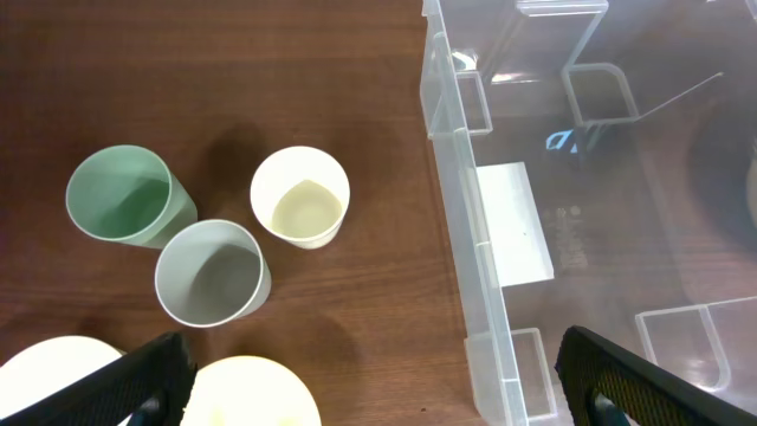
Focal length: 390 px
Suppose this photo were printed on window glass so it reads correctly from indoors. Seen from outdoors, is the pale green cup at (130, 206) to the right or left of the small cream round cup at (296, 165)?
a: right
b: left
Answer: a
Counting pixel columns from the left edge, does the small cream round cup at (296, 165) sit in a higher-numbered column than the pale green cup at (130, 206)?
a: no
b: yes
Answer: b
